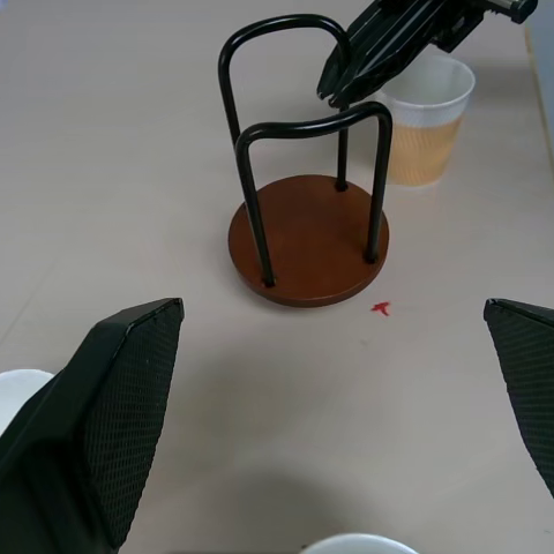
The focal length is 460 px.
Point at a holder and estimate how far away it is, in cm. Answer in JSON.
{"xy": [337, 266], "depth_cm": 28.4}
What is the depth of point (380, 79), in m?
0.235
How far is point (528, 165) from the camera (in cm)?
37.9
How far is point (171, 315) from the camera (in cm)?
9.4
